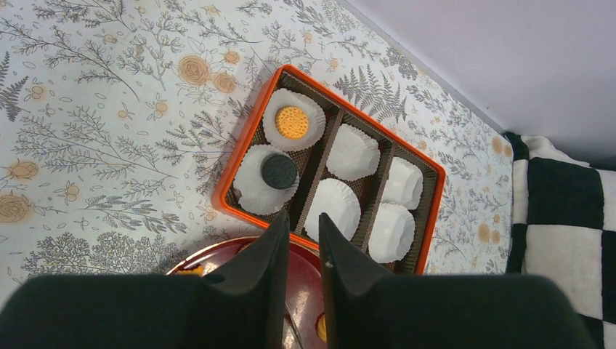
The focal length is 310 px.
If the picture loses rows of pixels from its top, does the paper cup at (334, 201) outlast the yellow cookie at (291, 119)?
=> yes
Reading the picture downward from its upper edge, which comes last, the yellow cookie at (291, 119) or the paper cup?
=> the paper cup
